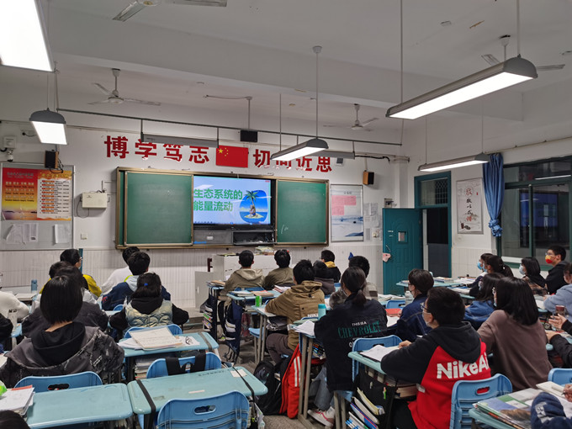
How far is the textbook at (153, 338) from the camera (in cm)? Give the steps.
Edge pixels: (137, 344), (179, 338)
True size: about 29.5 cm
Apparent size = sqrt((179 - 137)^2 + (344 - 338)^2) = 42 px
Focal length: about 450 px
Depth = focal length * true size / apparent size = 450 * 29.5 / 42 = 316.1 cm
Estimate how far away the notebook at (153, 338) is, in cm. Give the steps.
Edge pixels: (137, 344), (179, 338)
True size: about 29.5 cm
Apparent size = sqrt((179 - 137)^2 + (344 - 338)^2) = 42 px
Depth = focal length * true size / apparent size = 450 * 29.5 / 42 = 316.1 cm
